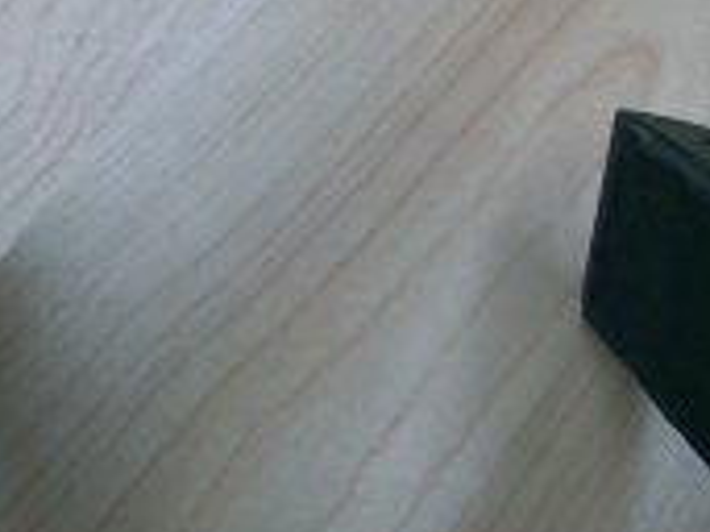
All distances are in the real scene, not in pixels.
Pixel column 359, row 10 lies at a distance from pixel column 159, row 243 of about 0.042 m.
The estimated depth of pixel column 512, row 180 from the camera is 0.114 m.
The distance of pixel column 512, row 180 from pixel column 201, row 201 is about 0.038 m.
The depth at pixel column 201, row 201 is 0.108 m.
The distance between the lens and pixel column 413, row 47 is 0.118 m.
